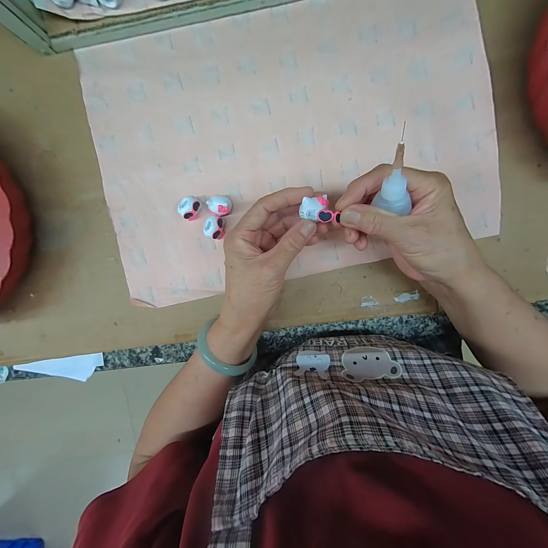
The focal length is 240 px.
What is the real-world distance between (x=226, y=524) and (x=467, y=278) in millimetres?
236

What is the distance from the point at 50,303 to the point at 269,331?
276mm

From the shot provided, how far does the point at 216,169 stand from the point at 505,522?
34.6 centimetres

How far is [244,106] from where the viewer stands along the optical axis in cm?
26.9

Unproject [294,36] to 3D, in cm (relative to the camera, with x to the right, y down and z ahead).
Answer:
(2.3, -25.8, 26.1)

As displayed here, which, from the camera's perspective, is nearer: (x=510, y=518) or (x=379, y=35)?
(x=510, y=518)

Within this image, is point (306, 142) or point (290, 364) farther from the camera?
point (306, 142)

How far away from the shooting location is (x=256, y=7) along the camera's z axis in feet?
0.832

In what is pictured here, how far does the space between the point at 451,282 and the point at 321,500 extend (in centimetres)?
18.2

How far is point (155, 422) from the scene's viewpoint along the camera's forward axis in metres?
0.268

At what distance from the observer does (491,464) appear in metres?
0.145

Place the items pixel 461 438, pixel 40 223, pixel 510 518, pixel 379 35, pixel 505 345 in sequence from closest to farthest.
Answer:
pixel 510 518 → pixel 461 438 → pixel 505 345 → pixel 379 35 → pixel 40 223

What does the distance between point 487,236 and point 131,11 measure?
45.1 cm

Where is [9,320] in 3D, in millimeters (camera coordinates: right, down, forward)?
(-330, 58, 300)

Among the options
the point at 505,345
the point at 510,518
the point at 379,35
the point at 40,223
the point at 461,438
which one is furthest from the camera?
the point at 40,223

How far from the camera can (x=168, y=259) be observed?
287mm

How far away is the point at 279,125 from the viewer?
0.269m

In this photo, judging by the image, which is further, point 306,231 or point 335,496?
point 306,231

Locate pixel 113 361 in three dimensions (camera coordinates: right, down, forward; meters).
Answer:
(-0.206, 0.112, 0.309)

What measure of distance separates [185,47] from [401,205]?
286 mm

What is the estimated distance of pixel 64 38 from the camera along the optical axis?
25.7 centimetres

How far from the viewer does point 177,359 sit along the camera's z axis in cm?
30.8

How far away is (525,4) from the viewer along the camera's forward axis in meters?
0.248
